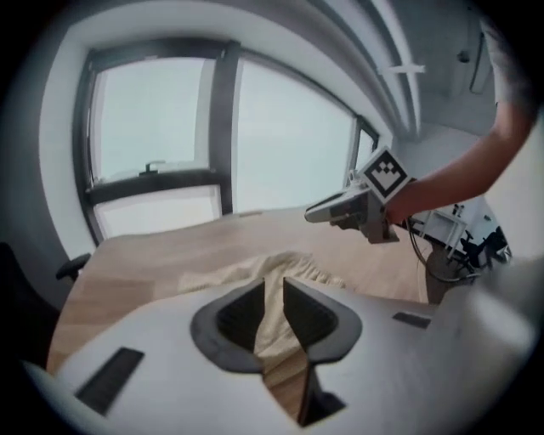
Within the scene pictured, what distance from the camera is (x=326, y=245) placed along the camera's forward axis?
420 millimetres

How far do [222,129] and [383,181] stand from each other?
810mm

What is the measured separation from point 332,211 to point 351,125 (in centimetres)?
193.6

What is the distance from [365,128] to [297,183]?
1.56 meters

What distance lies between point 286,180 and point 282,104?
65.1 cm

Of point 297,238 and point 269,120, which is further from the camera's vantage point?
point 269,120

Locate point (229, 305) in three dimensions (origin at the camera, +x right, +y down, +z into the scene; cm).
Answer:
(-2.5, 5.2, 6.4)

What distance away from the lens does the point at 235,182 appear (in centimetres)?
90.2

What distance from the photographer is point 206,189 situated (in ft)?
2.55

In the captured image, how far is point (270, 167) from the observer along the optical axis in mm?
1004

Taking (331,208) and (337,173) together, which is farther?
(337,173)

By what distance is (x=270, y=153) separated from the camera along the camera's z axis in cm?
95.4

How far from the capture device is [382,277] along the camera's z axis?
0.913ft

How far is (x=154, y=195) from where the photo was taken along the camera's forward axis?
60.8cm

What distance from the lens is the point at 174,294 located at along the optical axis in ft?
0.68

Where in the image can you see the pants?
(246, 276)

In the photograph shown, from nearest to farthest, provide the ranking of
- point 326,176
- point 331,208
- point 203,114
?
point 331,208 < point 203,114 < point 326,176

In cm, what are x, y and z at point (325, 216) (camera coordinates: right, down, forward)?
(9.5, -0.1, 21.9)
